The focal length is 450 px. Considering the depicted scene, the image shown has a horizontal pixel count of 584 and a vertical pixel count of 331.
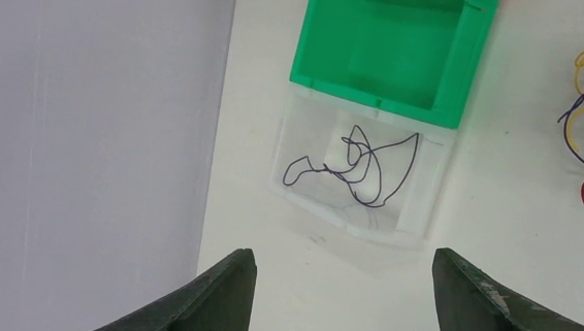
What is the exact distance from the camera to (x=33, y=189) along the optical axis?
23.41 inches

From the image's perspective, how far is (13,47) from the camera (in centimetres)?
55.8

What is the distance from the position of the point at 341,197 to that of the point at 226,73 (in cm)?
29.4

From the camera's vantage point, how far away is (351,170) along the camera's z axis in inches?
20.30

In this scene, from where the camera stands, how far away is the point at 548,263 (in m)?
0.35

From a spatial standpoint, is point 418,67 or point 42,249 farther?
point 42,249

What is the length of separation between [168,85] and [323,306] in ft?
1.27

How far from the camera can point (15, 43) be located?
55.8 centimetres

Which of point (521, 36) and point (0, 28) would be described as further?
point (0, 28)

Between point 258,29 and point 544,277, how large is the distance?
19.28 inches

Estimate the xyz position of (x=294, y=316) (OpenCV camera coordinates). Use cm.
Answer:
(0.4, 19.8, 57.7)

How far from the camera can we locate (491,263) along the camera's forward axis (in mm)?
392

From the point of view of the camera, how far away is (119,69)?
0.64 meters

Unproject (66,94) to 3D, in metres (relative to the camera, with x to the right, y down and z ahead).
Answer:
(-0.277, -0.087, 0.601)

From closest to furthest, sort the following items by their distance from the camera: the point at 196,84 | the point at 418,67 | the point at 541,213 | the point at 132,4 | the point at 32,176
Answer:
the point at 541,213, the point at 418,67, the point at 32,176, the point at 132,4, the point at 196,84

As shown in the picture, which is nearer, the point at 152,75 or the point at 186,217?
the point at 152,75

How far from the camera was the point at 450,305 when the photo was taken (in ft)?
0.37

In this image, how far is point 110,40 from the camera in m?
0.62

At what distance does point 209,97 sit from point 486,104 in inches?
17.48

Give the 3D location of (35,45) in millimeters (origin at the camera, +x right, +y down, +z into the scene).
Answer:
(-296, -138, 571)

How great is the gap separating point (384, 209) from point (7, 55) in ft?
1.51

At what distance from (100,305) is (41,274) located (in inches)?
3.81

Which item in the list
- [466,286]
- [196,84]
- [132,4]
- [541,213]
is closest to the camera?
[466,286]
